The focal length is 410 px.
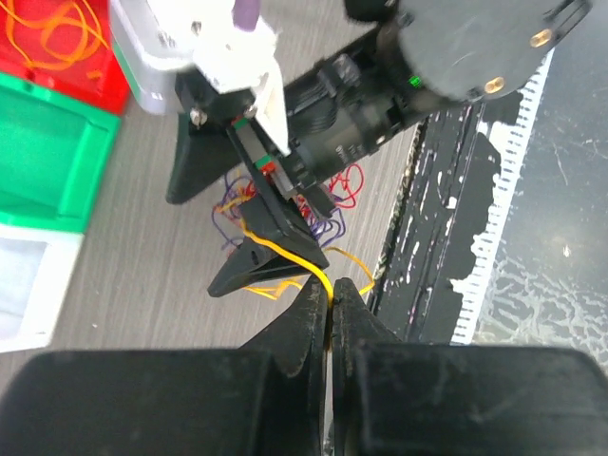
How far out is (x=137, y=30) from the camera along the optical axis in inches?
5.32

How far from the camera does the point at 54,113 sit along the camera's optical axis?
1.416 feet

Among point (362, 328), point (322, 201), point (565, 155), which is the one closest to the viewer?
point (362, 328)

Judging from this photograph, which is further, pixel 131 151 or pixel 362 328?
pixel 131 151

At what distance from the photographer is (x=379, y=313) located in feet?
1.595

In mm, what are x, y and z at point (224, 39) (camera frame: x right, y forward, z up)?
(-26, 139, 63)

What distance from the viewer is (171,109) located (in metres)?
0.152

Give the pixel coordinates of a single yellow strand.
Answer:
[287,255]

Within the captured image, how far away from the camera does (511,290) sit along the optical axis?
0.493m

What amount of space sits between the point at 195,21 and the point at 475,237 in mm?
428

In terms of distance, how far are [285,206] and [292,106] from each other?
5.2 cm

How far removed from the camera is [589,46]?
46.8 centimetres

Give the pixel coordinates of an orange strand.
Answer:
(54, 25)

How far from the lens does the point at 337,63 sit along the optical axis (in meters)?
0.206

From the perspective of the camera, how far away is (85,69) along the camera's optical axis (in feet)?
1.395

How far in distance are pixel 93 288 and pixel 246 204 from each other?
34.2 centimetres

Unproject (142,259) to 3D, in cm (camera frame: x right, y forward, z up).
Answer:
(-17.4, 45.7, -3.5)

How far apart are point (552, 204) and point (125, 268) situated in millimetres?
505

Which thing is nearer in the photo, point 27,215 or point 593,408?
point 593,408
